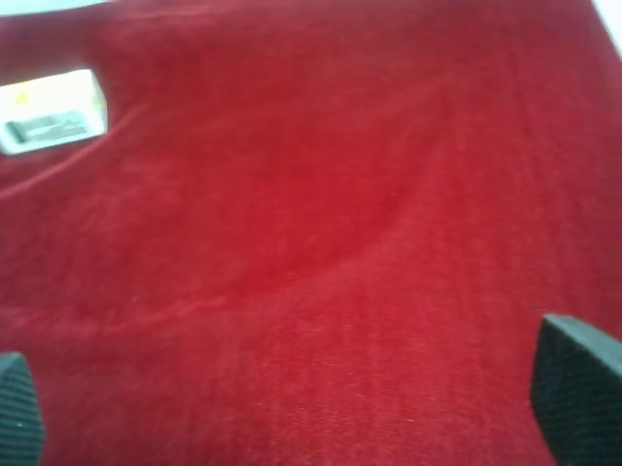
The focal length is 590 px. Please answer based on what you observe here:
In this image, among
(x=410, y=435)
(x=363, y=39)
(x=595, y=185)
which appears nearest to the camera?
(x=410, y=435)

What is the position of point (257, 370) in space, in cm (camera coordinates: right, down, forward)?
(-3.9, 8.3, 39.5)

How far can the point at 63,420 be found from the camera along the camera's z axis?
383mm

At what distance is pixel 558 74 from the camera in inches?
21.02

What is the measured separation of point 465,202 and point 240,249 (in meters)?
0.176

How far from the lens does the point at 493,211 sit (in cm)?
45.5

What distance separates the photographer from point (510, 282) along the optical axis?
0.419m

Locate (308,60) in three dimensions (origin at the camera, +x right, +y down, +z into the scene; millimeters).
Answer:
(-8, -176, 569)

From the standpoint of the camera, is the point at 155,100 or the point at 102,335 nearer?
the point at 102,335

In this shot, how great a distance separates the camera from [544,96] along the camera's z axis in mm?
519

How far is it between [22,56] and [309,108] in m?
0.299

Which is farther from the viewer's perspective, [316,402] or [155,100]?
[155,100]

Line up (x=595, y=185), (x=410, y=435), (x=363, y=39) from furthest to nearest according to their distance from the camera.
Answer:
(x=363, y=39) → (x=595, y=185) → (x=410, y=435)

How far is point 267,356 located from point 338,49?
320 mm

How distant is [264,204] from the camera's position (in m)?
0.474

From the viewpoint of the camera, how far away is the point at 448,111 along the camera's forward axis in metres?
0.518

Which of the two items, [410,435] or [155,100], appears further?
[155,100]

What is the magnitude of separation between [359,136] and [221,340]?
213mm

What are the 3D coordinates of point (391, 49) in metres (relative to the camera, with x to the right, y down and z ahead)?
(0.071, -0.187, 0.570)

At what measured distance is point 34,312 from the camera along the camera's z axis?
43.0cm

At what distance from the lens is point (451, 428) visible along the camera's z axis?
0.365 m

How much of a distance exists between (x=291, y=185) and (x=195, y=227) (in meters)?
0.083

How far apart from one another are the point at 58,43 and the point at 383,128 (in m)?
0.346
